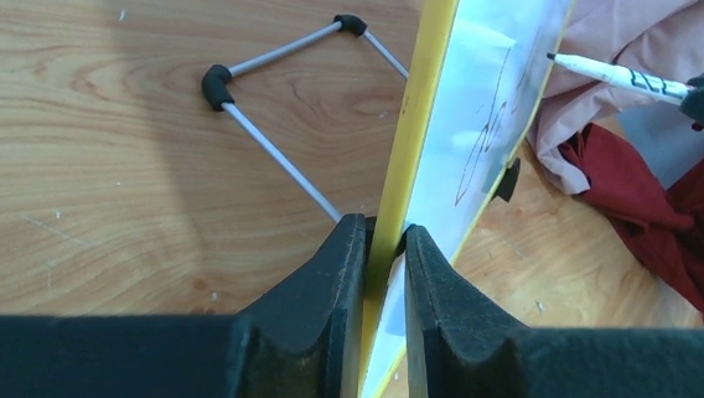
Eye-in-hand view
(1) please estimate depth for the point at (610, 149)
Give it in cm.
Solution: 52.6cm
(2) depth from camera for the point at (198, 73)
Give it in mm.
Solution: 260mm
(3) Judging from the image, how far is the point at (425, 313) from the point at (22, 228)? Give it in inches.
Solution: 6.1in
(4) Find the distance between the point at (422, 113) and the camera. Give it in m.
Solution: 0.113m
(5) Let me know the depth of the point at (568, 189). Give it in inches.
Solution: 18.4in
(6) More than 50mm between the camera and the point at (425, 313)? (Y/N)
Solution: Y
